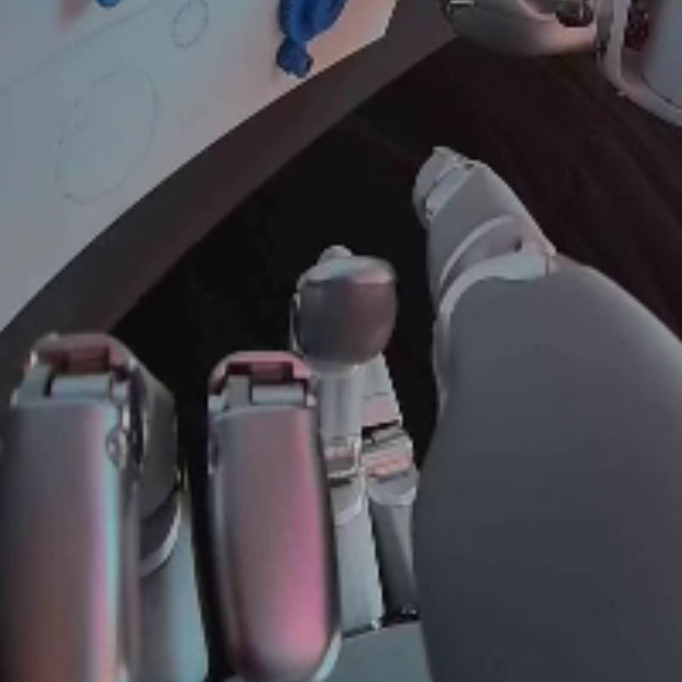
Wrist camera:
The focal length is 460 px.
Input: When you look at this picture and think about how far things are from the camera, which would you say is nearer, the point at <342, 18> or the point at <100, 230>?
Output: the point at <100, 230>
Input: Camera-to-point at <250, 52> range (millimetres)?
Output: approx. 278 mm
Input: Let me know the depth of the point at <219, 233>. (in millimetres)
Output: approx. 415 mm
